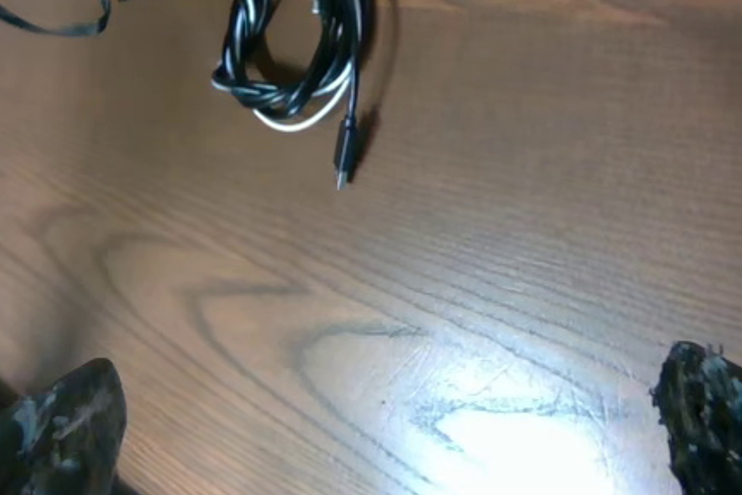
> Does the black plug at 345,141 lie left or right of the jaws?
left
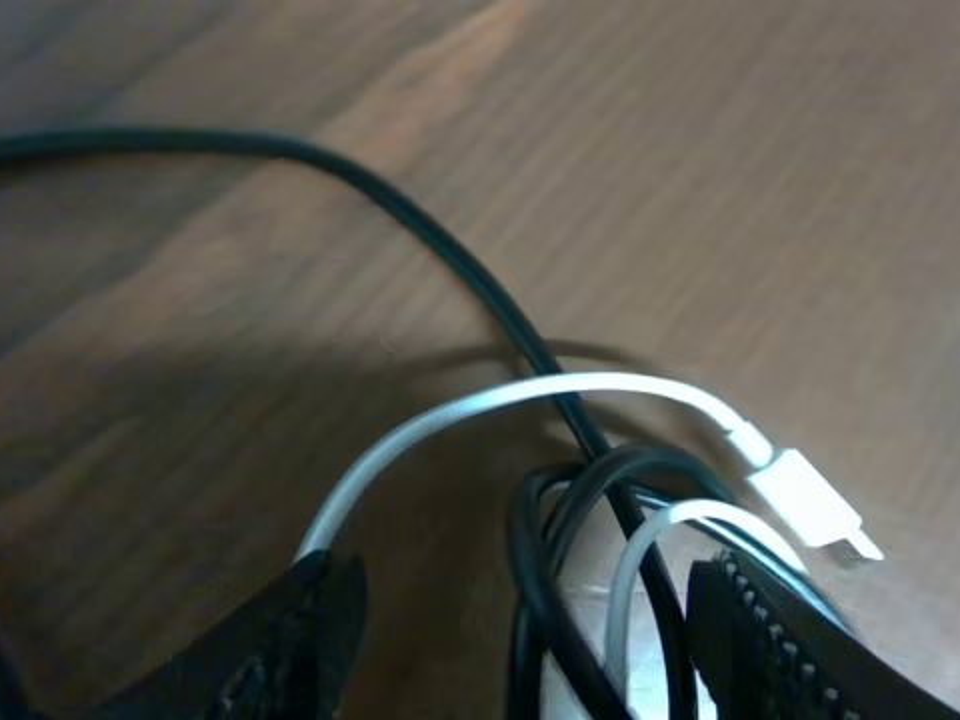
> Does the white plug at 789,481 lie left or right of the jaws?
right
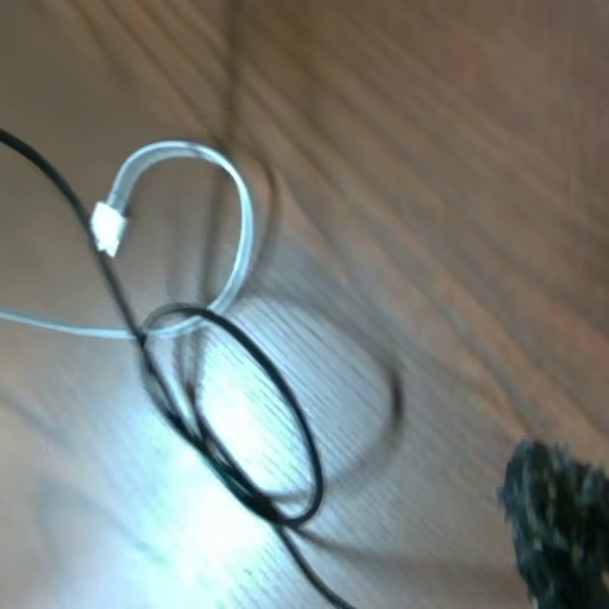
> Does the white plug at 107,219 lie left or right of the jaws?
left
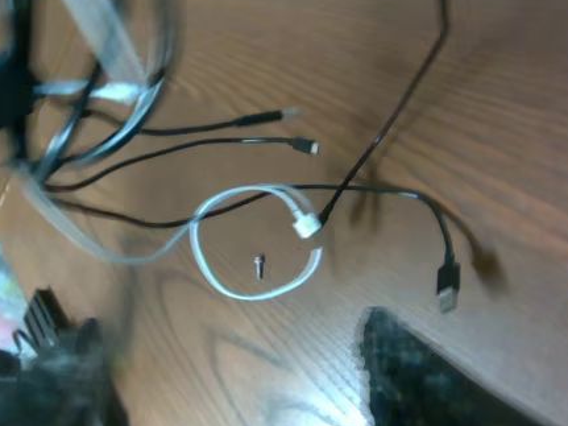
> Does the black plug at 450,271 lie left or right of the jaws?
right
